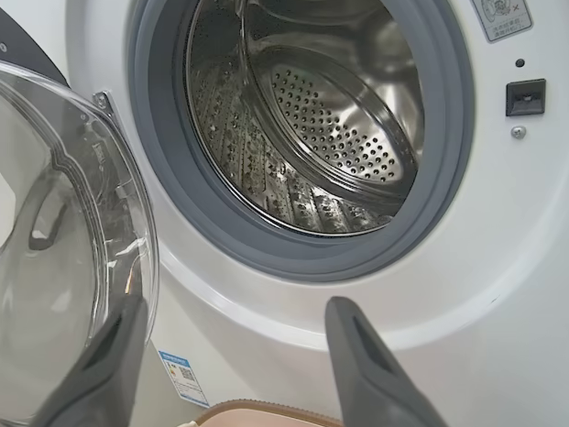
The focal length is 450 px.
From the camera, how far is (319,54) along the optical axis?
0.660 metres

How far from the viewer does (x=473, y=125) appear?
0.317 meters

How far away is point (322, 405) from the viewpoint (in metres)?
0.502

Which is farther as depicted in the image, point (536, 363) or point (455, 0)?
point (536, 363)

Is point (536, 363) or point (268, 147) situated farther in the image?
point (268, 147)

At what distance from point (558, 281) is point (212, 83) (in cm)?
47.2

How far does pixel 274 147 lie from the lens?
2.366ft

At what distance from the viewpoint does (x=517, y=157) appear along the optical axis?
314 millimetres

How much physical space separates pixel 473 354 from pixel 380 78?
1.343 feet

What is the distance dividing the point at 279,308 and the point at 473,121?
0.272 metres

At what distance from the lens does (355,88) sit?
67.4cm

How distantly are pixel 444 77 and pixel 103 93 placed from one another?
323mm

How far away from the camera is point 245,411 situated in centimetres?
51.2

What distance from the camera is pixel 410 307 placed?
0.408m

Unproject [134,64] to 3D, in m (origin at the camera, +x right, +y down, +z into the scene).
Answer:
(-0.144, -0.142, 0.420)

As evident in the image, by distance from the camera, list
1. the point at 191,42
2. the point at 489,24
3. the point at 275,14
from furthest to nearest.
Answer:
the point at 275,14 → the point at 191,42 → the point at 489,24

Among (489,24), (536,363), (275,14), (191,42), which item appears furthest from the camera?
(275,14)

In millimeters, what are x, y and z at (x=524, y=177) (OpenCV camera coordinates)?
(154, -23, 316)

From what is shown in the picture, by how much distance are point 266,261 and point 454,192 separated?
19.8 centimetres

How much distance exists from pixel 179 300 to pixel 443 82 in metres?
0.381

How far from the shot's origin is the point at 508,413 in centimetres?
39.0

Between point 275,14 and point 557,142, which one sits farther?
point 275,14

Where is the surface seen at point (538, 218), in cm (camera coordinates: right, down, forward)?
(16.6, 0.4, 32.2)
